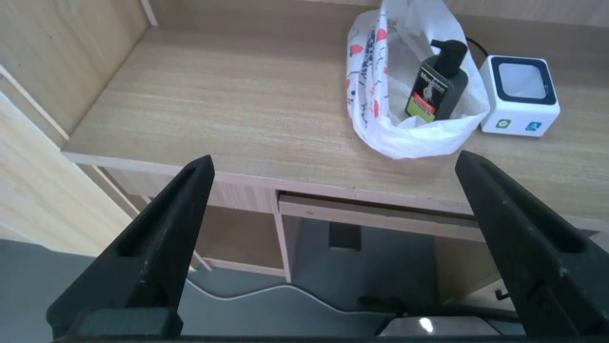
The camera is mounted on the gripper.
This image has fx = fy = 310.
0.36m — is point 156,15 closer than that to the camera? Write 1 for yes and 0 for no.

0

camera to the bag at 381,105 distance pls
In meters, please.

Roughly 0.43m

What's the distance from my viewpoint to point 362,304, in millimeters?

Roughly 1017mm

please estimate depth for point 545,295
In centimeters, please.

Roughly 8cm

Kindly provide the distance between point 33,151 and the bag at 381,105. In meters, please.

Roughly 0.56m

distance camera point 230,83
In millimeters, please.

Roughly 554mm

